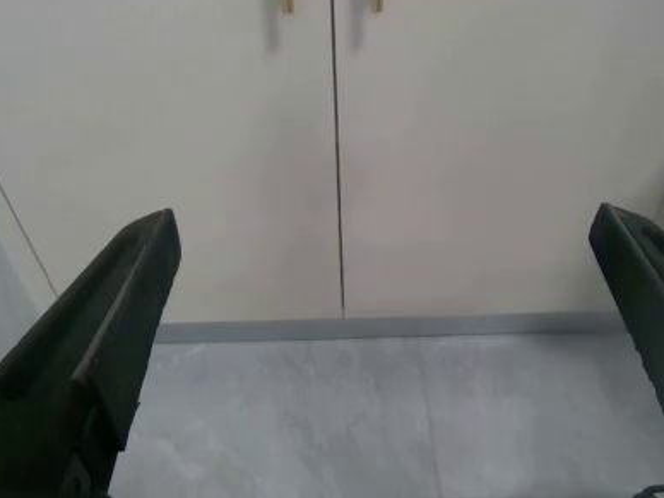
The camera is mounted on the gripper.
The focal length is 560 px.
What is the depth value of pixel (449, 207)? approximately 72 cm
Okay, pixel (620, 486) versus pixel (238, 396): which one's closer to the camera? pixel (620, 486)
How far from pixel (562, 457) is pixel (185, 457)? approximately 56 cm
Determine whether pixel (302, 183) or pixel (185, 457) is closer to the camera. pixel (302, 183)
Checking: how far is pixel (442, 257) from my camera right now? approximately 78 cm
